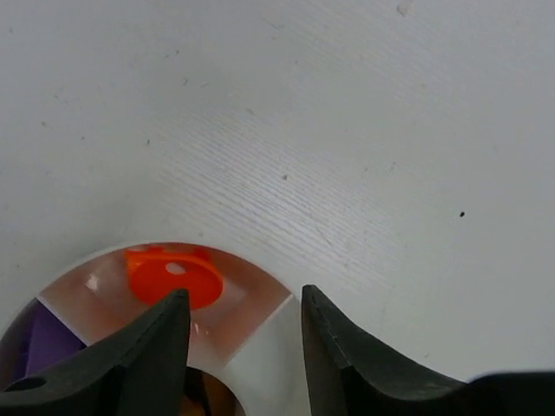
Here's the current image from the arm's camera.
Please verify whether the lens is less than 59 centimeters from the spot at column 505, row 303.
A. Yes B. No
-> A.
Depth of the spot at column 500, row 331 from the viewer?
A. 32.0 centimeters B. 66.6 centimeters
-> A.
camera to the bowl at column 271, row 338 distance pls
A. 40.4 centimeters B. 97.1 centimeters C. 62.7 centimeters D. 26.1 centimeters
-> D.
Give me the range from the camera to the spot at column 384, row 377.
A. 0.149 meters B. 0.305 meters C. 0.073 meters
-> C.
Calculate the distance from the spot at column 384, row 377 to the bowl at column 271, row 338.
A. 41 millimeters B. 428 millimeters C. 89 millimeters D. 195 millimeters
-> D.
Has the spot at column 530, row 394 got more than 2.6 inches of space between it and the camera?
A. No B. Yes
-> A.
